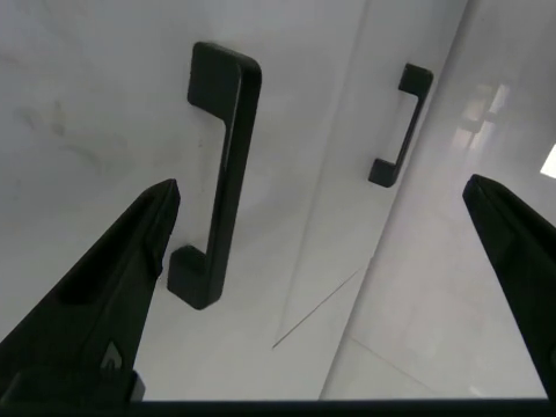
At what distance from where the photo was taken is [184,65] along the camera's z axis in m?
0.133

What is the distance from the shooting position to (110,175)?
13.1 cm

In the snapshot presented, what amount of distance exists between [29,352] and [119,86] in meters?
0.082

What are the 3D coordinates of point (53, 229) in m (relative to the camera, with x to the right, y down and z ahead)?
(-0.071, 0.007, 0.125)

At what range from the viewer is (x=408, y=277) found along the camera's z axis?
56.6cm

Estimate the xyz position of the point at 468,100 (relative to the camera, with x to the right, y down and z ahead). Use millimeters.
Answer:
(236, -134, 459)

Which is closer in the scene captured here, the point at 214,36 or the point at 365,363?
the point at 214,36

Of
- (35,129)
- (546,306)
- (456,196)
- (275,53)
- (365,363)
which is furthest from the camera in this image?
(365,363)

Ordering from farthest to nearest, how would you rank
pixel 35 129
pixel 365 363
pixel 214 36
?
pixel 365 363 → pixel 214 36 → pixel 35 129

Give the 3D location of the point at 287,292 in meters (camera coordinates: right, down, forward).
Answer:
(0.008, 0.068, 0.306)

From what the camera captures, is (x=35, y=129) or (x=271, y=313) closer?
(x=35, y=129)

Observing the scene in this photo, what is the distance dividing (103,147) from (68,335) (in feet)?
0.232

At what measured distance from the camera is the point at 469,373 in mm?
546

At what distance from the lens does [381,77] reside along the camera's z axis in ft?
0.946

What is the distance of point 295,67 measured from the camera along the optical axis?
0.619ft

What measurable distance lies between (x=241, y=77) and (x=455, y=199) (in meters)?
0.451

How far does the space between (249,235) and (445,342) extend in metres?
0.468

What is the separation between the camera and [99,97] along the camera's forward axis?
117mm

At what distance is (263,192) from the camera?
0.213 metres

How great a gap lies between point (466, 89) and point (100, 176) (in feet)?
1.512

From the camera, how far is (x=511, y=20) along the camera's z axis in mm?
415

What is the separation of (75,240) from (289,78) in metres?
0.119

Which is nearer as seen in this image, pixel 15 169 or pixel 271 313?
pixel 15 169
